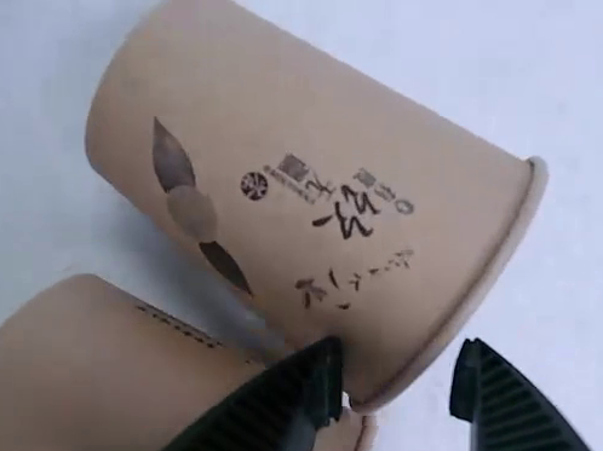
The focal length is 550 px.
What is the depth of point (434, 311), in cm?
11.3
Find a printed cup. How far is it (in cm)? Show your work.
Pixel: (363, 220)
Opposite edges: (128, 38), (476, 306)
Span in the image = √((476 − 128)² + (306 − 38)²) = 439 px
True span ≈ 9.8 cm
Depth = focal length × true span ÷ span in the image = 550 × 9.8 ÷ 439 = 12.3 cm
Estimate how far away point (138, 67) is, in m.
0.126
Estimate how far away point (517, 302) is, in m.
0.172
